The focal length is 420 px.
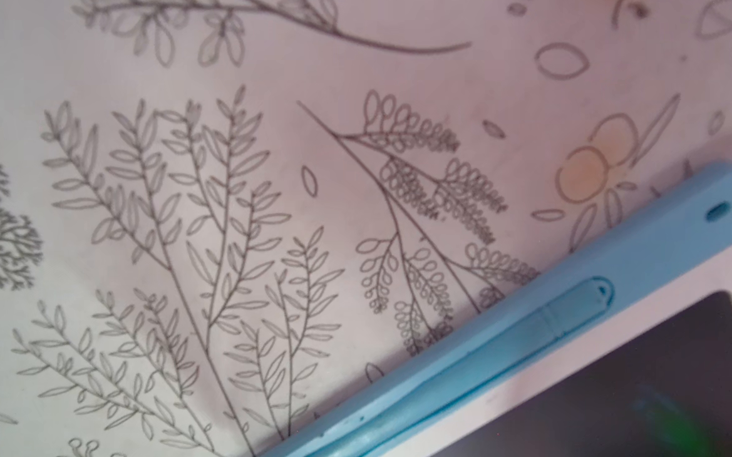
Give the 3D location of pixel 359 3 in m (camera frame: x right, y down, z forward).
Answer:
(-0.001, -0.034, 0.071)

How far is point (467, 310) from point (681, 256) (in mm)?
45

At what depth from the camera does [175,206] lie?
0.082 m

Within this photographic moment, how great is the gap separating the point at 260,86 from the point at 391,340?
0.188 ft

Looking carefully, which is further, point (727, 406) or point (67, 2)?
point (727, 406)

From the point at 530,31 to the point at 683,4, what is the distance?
26 mm

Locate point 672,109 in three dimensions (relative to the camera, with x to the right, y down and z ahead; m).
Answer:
(0.057, -0.021, 0.079)

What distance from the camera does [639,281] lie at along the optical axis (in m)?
0.088

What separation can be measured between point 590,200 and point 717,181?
0.023 meters

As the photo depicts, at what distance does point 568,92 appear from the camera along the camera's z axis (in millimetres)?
77

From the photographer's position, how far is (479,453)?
10.4 centimetres

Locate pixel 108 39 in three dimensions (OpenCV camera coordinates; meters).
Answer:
(-0.042, -0.029, 0.071)

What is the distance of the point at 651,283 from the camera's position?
0.088m

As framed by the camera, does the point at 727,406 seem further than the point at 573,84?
Yes

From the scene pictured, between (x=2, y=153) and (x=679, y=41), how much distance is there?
122 mm

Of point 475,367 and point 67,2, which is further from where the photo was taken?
point 475,367

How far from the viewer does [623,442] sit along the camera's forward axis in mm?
104

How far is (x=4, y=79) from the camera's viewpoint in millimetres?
73

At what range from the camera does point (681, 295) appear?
9.0cm

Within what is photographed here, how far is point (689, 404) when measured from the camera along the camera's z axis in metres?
0.101
